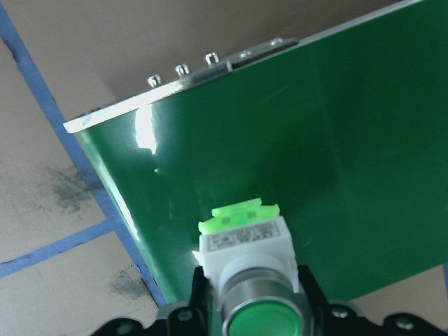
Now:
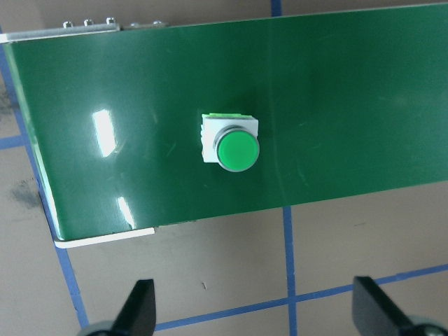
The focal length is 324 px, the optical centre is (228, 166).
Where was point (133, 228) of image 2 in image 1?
hidden
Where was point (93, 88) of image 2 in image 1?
[210, 159]
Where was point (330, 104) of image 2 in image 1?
out of view
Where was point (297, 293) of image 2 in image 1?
out of view
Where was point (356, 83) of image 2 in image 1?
out of view
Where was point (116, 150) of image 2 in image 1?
hidden
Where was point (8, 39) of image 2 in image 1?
[83, 124]
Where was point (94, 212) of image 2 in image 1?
hidden
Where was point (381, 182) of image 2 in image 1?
out of view
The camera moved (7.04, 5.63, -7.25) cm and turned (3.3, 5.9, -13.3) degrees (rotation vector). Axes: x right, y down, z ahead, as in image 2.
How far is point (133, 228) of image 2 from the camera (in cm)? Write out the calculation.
Match in image 1: hidden, so can't triangulate
Depth by eye ≈ 26.0 cm
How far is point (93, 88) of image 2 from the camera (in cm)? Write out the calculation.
Match in image 1: (210, 159)
Lens distortion: small
Without the rotation = (210, 159) rotated by (-3.3, -5.9, 13.3) degrees = (176, 170)
Shift in x = 176 - 93 = 83 px
Pixels from centre = 176 - 228 = -52 px
Depth = (focal length * move right - pixels from centre * move ahead) / shift = (324 * 7.04 - (-52) * (-7.25)) / 83 = (2280.96 - 377) / 83 = 1903.96 / 83 = 22.9 cm
